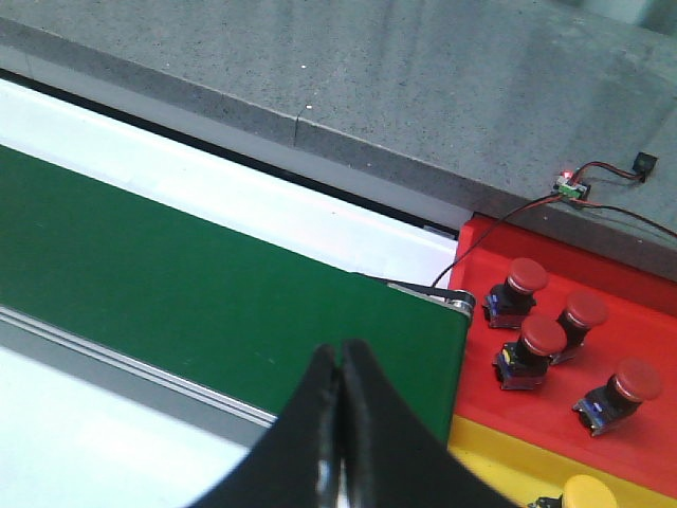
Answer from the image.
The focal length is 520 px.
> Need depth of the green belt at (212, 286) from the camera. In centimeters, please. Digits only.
43.2
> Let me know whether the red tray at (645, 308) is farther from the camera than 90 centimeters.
Nope.
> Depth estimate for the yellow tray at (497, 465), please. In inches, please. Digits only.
17.3
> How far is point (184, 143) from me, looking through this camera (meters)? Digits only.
0.658
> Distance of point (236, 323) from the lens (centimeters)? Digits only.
41.2
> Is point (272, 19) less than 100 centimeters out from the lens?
Yep.
